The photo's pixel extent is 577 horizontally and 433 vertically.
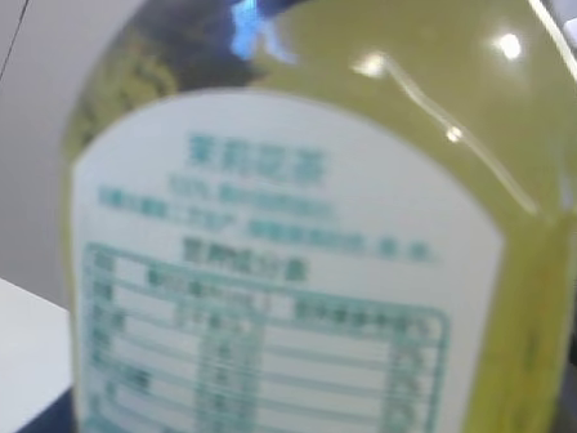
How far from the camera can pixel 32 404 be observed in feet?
1.827

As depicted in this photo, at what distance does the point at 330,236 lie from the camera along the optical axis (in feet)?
0.219

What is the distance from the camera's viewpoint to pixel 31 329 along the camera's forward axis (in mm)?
666

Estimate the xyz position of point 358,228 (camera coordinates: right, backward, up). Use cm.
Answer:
(0.7, -6.7, -0.1)

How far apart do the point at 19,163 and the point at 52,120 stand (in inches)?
4.46

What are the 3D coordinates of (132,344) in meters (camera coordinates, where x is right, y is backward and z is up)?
(-0.018, -0.071, -0.014)

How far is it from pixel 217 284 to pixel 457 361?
28 millimetres

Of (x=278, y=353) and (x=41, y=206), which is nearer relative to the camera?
(x=278, y=353)

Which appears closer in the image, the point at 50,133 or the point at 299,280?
the point at 299,280

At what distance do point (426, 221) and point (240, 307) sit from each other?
0.072ft

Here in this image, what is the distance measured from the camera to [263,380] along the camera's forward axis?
0.225ft

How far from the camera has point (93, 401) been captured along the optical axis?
7.5 centimetres

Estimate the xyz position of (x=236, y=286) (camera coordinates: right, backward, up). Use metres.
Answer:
(-0.006, -0.068, -0.008)

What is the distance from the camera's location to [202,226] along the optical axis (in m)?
0.068

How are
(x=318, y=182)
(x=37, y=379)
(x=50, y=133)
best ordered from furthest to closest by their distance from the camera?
(x=50, y=133) → (x=37, y=379) → (x=318, y=182)

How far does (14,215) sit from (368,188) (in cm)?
131.9

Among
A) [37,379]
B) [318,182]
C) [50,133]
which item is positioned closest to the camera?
[318,182]

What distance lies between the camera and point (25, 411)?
544 millimetres

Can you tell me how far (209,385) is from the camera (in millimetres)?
69

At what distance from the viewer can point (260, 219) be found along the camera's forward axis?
6.7 centimetres

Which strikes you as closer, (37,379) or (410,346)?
(410,346)
